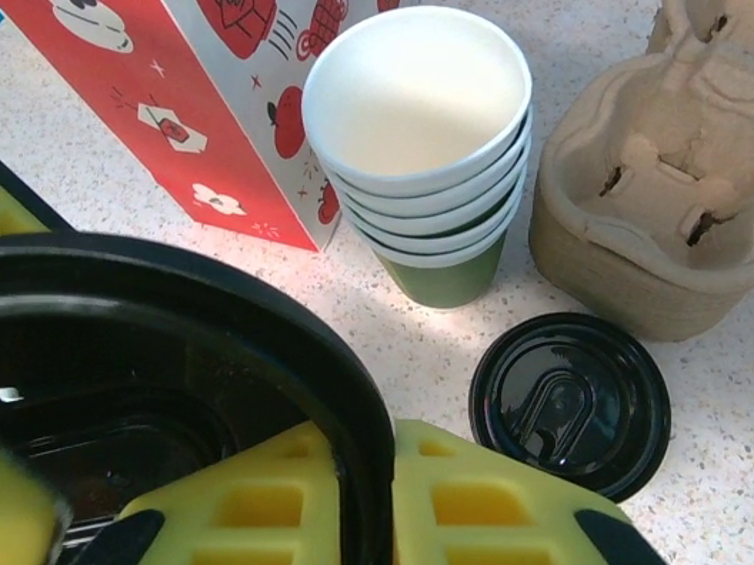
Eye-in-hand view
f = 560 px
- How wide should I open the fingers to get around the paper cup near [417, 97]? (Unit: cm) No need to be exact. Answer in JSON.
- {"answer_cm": 9}
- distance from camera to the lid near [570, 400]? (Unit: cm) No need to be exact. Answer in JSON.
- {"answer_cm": 27}
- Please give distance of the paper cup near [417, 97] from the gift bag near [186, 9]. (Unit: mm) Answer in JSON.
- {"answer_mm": 97}
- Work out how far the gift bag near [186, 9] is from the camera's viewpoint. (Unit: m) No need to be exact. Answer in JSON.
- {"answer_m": 0.21}
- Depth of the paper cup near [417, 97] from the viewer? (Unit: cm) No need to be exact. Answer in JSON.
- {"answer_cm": 23}
